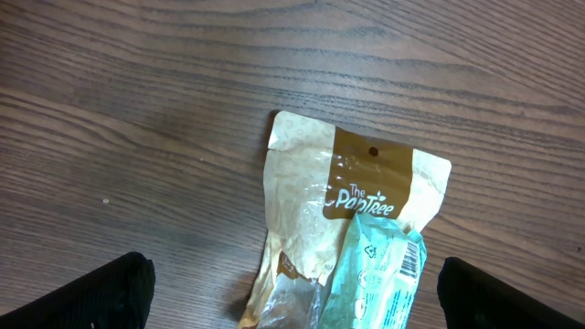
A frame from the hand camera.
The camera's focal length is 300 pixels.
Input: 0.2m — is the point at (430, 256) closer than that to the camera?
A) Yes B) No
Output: B
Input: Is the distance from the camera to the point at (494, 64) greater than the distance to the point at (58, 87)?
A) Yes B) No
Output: A
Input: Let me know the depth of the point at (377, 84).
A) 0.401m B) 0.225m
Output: B
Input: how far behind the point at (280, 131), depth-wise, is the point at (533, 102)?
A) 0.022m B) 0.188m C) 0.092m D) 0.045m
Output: D
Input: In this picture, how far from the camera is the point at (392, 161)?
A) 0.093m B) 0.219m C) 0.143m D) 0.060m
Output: B
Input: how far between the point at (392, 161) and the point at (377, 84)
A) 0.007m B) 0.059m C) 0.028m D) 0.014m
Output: B
